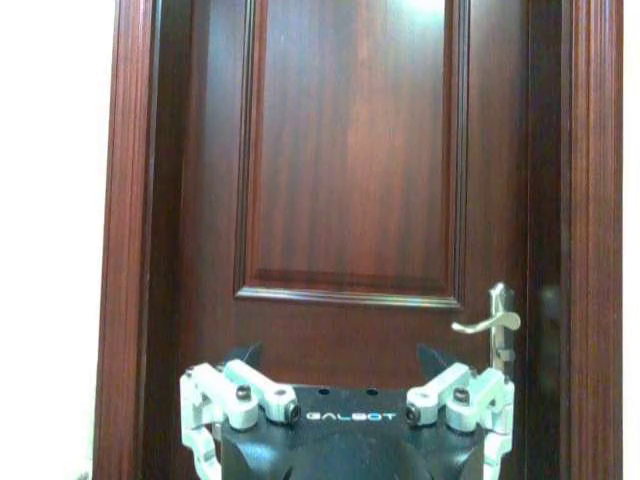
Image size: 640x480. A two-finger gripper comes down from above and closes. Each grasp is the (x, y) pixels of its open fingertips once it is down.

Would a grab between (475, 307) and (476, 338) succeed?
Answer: Yes

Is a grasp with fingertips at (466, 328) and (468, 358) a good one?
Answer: No

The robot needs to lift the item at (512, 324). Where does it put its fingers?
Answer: [[479, 309], [480, 334]]

